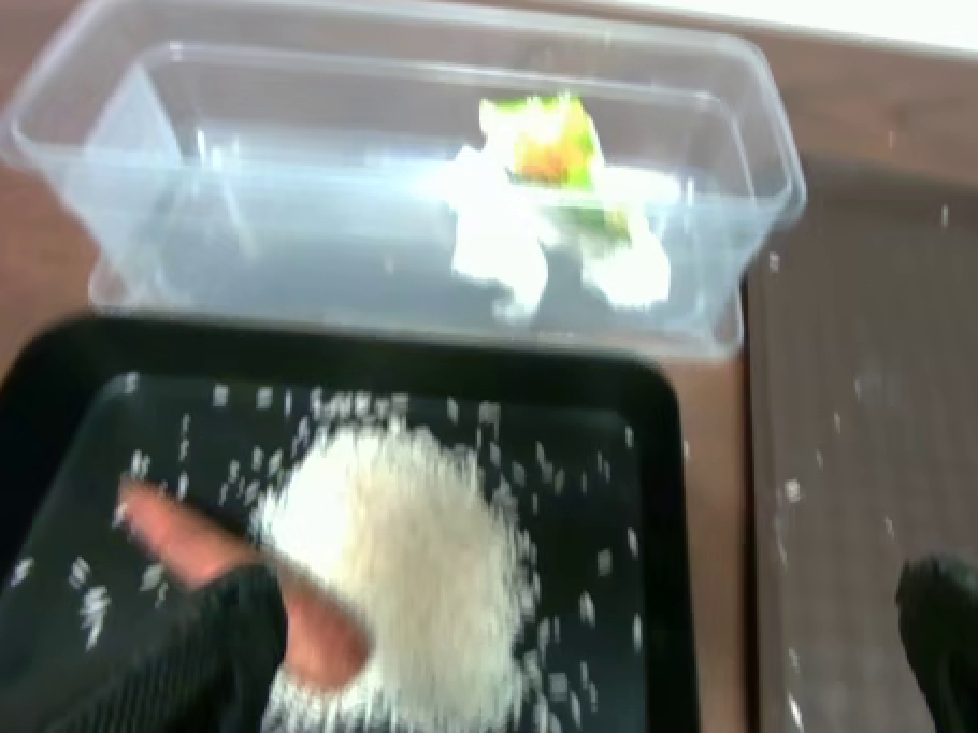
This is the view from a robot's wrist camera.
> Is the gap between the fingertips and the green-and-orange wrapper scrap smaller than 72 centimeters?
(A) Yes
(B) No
A
